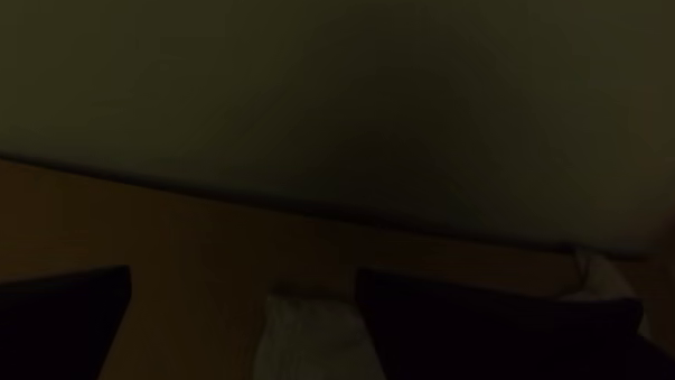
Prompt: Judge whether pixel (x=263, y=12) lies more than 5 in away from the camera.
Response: yes

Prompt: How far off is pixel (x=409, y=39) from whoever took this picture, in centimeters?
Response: 24 cm

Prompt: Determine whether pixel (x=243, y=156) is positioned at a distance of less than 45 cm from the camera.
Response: yes

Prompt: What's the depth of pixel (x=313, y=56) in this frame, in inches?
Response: 10 in

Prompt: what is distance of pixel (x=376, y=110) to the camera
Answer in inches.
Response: 11 in

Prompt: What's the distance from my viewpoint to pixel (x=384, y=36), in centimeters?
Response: 24 cm

